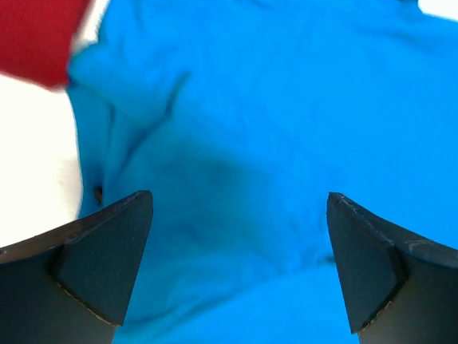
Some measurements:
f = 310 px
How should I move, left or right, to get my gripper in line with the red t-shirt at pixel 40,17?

Left.

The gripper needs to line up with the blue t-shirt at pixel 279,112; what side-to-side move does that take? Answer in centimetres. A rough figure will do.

3 centimetres to the right.

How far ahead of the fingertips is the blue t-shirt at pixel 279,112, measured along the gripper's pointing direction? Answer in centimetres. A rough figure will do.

10 centimetres.

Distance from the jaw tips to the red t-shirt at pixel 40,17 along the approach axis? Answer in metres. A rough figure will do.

0.09 metres.

